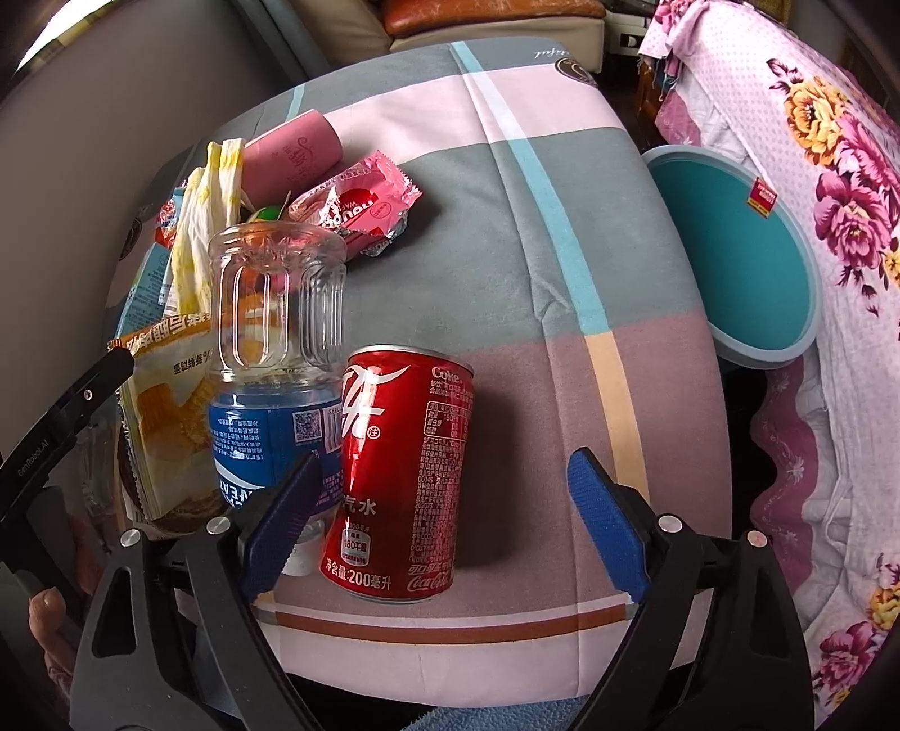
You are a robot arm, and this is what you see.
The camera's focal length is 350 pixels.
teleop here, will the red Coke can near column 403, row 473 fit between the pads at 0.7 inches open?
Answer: nope
